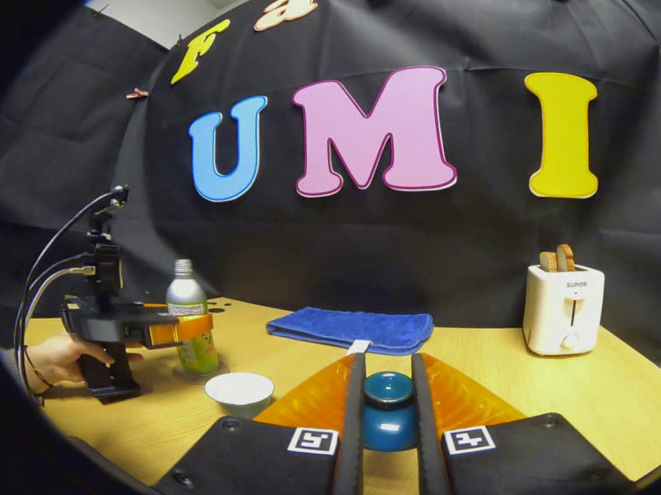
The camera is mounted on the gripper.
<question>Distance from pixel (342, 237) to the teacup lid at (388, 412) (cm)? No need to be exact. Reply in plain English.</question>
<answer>From the teacup lid at (388, 412) to pixel (342, 237) it is 60 centimetres.</answer>
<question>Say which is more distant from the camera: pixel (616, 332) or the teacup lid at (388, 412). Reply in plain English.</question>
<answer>Measured from the camera, the farther of pixel (616, 332) and the teacup lid at (388, 412) is pixel (616, 332).</answer>
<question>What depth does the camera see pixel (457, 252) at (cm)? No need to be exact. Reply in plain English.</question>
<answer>Pixel (457, 252) has a depth from the camera of 56 centimetres.</answer>
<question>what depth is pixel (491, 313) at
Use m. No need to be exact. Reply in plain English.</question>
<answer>The camera is separated from pixel (491, 313) by 0.55 metres.</answer>
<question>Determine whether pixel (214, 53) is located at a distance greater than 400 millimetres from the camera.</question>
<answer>yes</answer>
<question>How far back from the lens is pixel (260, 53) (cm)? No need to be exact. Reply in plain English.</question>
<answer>Looking through the camera, pixel (260, 53) is about 69 centimetres away.</answer>
